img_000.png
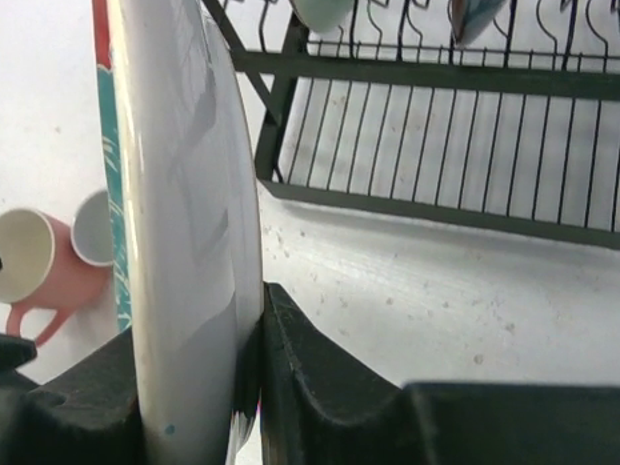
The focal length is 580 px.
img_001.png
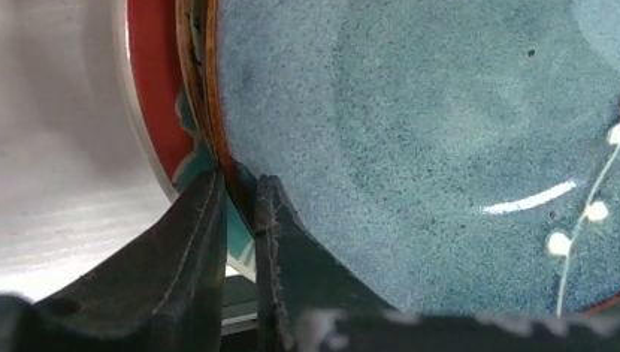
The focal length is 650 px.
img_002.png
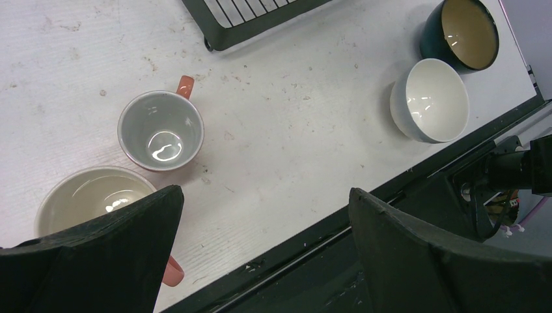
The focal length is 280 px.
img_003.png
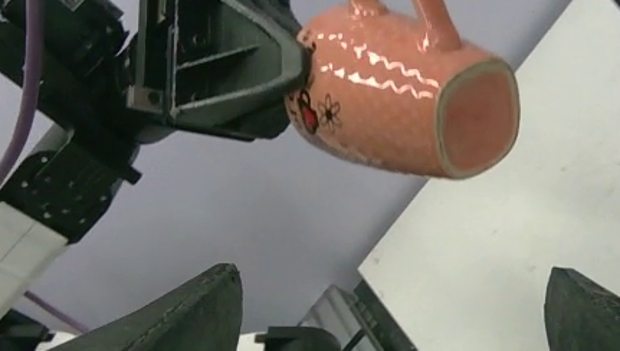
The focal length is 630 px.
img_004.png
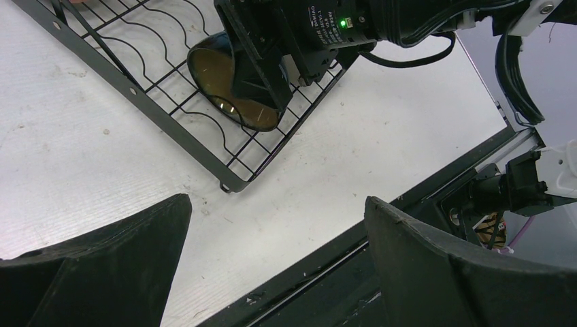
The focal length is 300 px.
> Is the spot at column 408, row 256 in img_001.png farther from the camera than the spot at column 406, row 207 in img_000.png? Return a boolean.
False
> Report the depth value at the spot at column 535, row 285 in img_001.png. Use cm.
~21cm
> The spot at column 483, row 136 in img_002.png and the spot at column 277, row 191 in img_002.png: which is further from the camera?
The spot at column 483, row 136 in img_002.png
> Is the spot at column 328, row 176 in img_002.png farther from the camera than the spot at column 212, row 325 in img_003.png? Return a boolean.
True
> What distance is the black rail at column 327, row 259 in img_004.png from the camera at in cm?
~40cm
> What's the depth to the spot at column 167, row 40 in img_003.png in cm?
~32cm
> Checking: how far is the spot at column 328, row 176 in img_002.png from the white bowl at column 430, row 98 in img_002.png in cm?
~21cm
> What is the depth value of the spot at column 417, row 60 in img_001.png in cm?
~17cm
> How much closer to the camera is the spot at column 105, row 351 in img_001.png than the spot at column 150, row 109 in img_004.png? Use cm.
26cm
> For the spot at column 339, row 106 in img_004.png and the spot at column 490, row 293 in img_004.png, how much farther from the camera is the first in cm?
~42cm
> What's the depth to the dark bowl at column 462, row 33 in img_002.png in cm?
~46cm
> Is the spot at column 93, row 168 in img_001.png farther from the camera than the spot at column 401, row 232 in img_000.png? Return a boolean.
False
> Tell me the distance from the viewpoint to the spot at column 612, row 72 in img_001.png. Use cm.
~20cm
